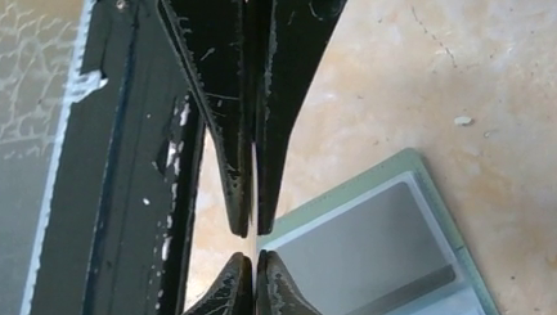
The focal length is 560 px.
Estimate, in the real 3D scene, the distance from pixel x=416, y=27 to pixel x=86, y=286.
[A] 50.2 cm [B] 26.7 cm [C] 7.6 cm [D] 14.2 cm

B

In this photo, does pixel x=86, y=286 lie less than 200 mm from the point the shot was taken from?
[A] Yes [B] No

B

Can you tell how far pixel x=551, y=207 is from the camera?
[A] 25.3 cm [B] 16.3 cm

A

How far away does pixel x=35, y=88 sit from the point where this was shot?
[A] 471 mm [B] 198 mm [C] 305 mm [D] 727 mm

A

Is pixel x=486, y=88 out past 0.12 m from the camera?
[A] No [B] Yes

B

